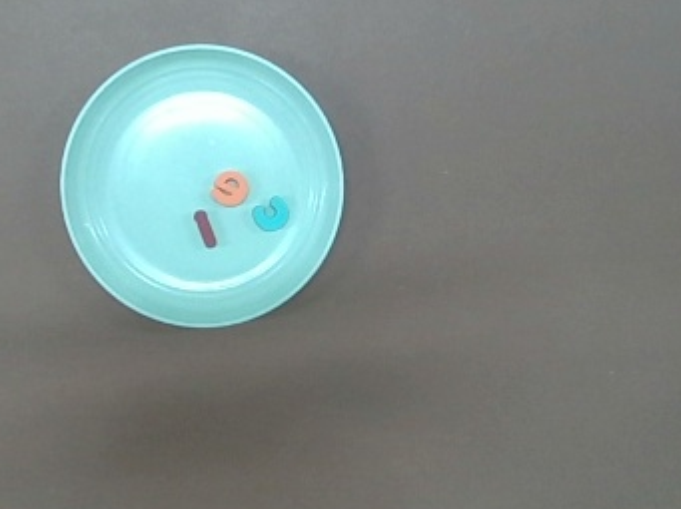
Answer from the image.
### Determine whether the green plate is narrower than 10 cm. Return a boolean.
False

